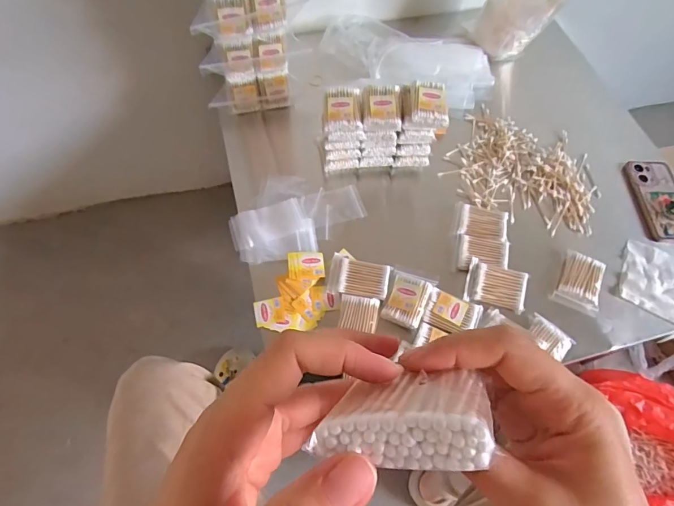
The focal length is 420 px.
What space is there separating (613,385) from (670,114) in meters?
1.16

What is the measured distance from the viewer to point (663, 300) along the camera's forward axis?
634 mm

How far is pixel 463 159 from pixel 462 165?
0.01m

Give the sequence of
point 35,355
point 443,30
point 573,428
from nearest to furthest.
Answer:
point 573,428 → point 443,30 → point 35,355

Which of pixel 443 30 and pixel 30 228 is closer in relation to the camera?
pixel 443 30

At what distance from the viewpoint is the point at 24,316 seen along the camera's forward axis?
1.09 meters

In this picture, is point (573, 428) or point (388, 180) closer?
point (573, 428)

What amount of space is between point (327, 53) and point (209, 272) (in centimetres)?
66.2

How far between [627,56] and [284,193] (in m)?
1.82

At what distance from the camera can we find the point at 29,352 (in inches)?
41.53

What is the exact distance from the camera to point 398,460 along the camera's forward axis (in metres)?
0.14

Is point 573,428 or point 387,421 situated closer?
point 387,421

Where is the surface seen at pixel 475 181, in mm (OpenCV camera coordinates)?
(239, -123, 724)

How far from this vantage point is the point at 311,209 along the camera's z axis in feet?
2.26

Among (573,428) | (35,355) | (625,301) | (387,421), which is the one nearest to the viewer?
(387,421)

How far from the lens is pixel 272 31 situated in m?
0.67

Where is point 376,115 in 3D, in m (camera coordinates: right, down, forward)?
(0.060, -0.206, 0.634)

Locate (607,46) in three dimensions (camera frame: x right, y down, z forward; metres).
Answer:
(1.174, -0.897, 1.827)

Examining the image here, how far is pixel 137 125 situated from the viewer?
1061 mm

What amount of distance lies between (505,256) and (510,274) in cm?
3.2

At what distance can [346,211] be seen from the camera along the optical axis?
0.70m

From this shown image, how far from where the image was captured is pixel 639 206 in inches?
28.15

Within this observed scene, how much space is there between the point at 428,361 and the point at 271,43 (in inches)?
25.40
